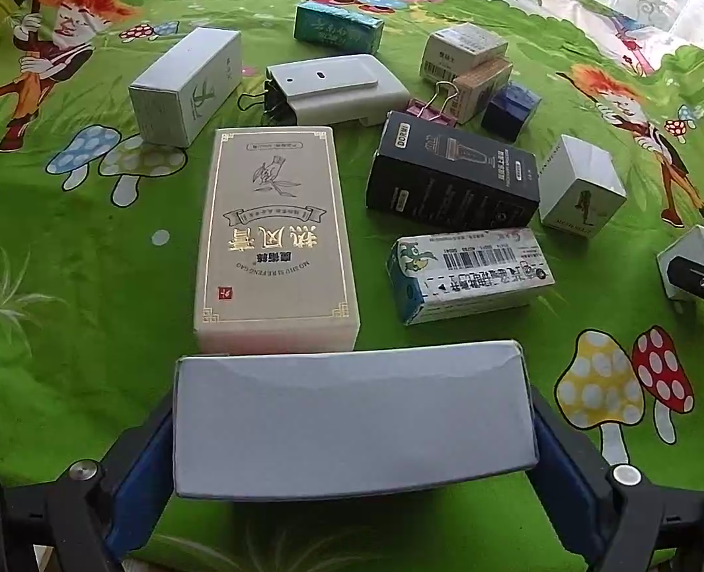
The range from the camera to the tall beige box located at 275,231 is fourteen centimetres.
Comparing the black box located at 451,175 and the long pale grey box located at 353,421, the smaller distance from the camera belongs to the long pale grey box.
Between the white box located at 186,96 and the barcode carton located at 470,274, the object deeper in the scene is the white box.
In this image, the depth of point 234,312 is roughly twelve centimetres.
